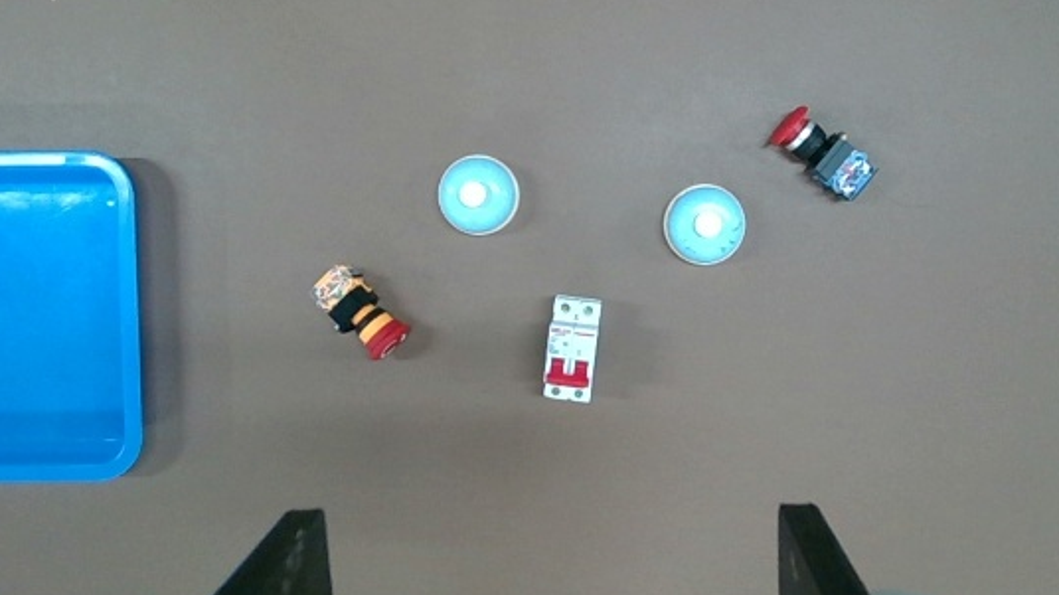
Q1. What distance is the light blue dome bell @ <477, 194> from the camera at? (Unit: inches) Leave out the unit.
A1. 22.9

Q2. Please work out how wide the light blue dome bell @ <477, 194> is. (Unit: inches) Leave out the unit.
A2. 2.4

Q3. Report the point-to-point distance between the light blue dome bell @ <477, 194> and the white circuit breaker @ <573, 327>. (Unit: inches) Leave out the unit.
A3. 4.9

